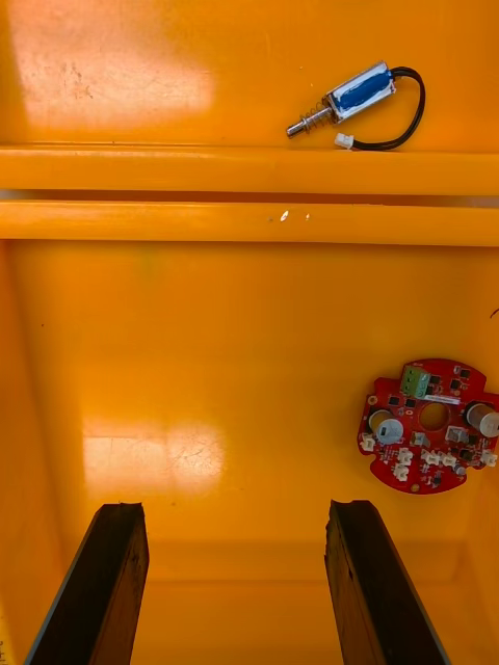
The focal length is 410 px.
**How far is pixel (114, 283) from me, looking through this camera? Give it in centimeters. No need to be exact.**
23 cm

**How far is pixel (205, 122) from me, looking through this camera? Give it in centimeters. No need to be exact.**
20 cm

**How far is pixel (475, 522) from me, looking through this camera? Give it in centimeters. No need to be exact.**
29 cm

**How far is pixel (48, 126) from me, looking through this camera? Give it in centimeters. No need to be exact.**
20 cm

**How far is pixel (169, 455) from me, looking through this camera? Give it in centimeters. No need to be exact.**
27 cm

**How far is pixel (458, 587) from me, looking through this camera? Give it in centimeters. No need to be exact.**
31 cm

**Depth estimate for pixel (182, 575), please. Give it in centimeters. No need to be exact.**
31 cm

